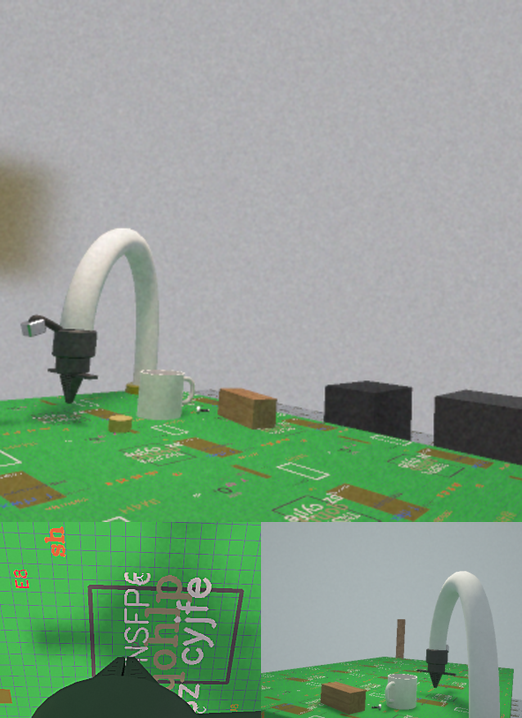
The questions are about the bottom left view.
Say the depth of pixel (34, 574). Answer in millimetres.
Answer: 151
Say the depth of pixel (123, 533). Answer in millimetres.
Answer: 139
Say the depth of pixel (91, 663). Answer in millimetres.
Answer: 171
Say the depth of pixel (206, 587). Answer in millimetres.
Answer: 148
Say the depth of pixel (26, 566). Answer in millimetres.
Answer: 149
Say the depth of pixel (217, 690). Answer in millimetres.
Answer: 175
